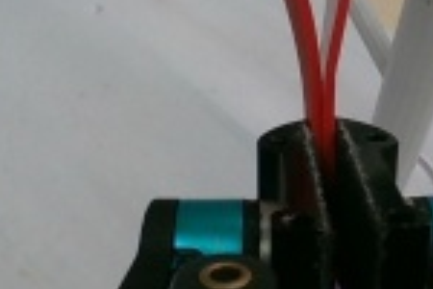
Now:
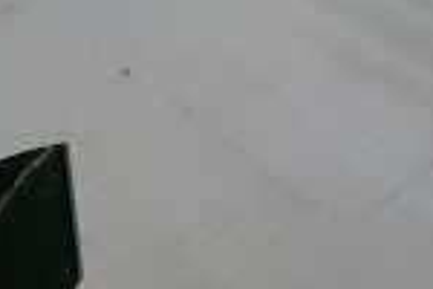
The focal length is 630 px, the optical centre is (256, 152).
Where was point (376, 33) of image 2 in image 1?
[188, 189]
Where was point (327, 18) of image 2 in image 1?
[129, 159]
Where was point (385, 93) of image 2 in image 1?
out of view
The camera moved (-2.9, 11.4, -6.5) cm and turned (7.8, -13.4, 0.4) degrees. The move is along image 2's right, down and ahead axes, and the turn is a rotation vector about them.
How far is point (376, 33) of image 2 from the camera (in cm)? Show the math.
Match in image 1: (188, 189)
Lens distortion: small
Corrected for the turn = (188, 189) rotated by (-7.8, 13.4, -0.4) degrees = (337, 277)
Disparity in y = 277 - 33 = 244 px
Pixels from centre = 277 - 152 = 125 px
Depth = (focal length * move down - pixels from centre * move ahead) / disparity = (630 * 11.4 - 125 * (-6.5)) / 244 = (7182 - (-812.5)) / 244 = 7994.5 / 244 = 32.8 cm
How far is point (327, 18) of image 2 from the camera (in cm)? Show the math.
Match in image 1: (129, 159)
Lens distortion: small
Corrected for the turn = (129, 159) rotated by (-7.8, 13.4, -0.4) degrees = (278, 245)
Disparity in y = 245 - 18 = 227 px
Pixels from centre = 245 - 152 = 93 px
Depth = (focal length * move down - pixels from centre * move ahead) / disparity = (630 * 11.4 - 93 * (-6.5)) / 227 = (7182 - (-604.5)) / 227 = 7786.5 / 227 = 34.3 cm
